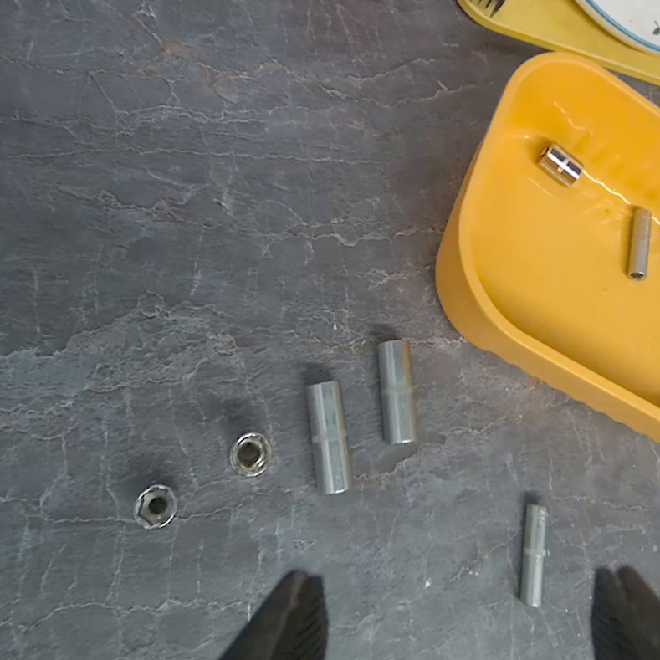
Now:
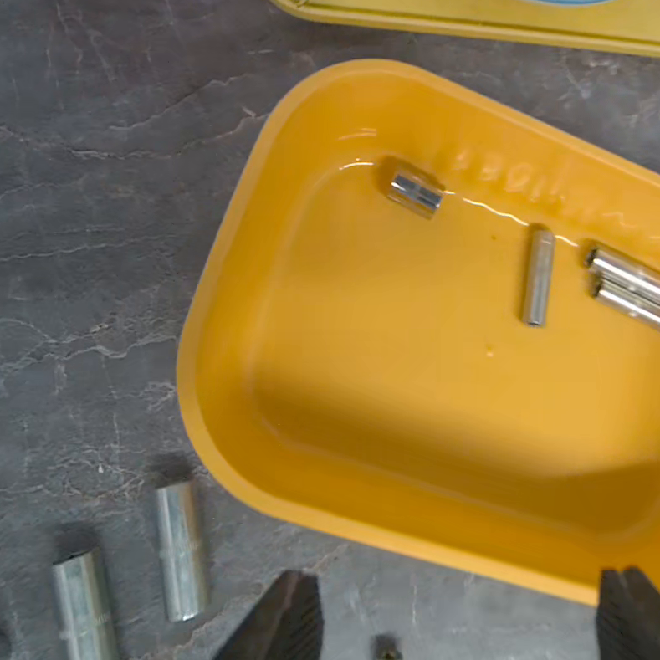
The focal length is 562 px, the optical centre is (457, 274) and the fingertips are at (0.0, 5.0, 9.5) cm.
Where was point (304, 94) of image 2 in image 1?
[532, 68]
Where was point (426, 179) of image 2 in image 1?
[572, 157]
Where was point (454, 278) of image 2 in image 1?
[581, 235]
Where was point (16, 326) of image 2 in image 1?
[279, 207]
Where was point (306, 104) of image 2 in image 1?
[530, 75]
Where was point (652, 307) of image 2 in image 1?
out of view
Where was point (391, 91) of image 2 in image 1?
[580, 81]
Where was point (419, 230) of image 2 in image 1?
[558, 195]
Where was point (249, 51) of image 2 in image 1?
[444, 43]
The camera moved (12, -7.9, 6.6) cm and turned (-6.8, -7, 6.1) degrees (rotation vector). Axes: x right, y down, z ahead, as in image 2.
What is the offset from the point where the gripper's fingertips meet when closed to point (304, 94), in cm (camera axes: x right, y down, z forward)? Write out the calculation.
In image 1: (532, 68)
Lens distortion: small
Corrected for the turn = (532, 68) rotated by (6.8, 7, -6.1) degrees = (581, -29)
Disparity in x = 581 - 304 = 277 px
Pixels from centre = 581 - 457 = 124 px
Depth = (focal length · move right - pixels from centre · move ahead) / disparity = (562 · 12 - 124 · 6.6) / 277 = (6744 - 818.4) / 277 = 5925.6 / 277 = 21.4 cm
Right of the camera ≈ -5.8 cm
Down from the camera ≈ -6.4 cm
From the fingertips = (right, down, depth) - fingertips = (-5.8, -6.4, 21.4) - (0.0, 5.0, 9.5) = (-5.8, -11.4, 11.9) cm
Would the fingertips close on that exact spot? no
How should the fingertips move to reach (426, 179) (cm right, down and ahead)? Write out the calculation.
In image 1: (572, 157)
Lens distortion: small
Corrected for the turn = (572, 157) rotated by (6.8, 7, -6.1) degrees = (633, 64)
Disparity in x = 633 - 426 = 207 px
Pixels from centre = 633 - 457 = 176 px
Depth = (focal length · move right - pixels from centre · move ahead) / disparity = (562 · 12 - 176 · 6.6) / 207 = (6744 - 1161.6) / 207 = 5582.4 / 207 = 27.0 cm
Right of the camera ≈ -1.5 cm
Down from the camera ≈ -4.3 cm
From the fingertips = (right, down, depth) - fingertips = (-1.5, -4.3, 27.0) - (0.0, 5.0, 9.5) = (-1.5, -9.3, 17.5) cm
Would the fingertips close on that exact spot? no
